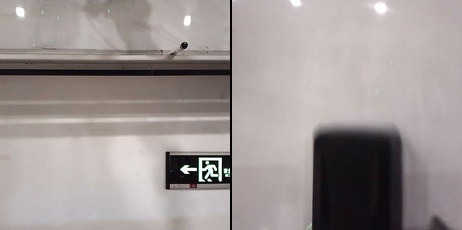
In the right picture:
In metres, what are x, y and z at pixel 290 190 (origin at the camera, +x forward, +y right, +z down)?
(0.223, -0.046, 0.061)

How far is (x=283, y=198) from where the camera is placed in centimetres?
22.7

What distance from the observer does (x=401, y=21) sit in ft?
0.582

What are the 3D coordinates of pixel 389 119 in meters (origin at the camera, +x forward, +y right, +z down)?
(0.185, 0.029, 0.003)

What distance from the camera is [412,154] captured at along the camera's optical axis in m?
0.179

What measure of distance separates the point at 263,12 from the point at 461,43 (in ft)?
0.513

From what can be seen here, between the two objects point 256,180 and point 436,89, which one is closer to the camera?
point 436,89

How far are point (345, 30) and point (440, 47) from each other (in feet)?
0.220

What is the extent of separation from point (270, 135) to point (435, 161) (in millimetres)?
133

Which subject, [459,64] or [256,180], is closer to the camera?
[459,64]

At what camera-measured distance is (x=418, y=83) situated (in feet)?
0.574

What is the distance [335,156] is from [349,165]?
0.037ft

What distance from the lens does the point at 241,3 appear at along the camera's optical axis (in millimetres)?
234

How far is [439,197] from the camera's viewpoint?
0.174m

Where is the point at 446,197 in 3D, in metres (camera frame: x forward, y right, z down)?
(0.172, 0.063, 0.052)

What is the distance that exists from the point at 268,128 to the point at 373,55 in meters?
0.109

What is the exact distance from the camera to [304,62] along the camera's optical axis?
0.691 ft

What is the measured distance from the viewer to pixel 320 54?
20.5 centimetres

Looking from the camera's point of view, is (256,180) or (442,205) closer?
(442,205)

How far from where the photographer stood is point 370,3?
7.30 inches

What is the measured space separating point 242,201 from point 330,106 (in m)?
0.124
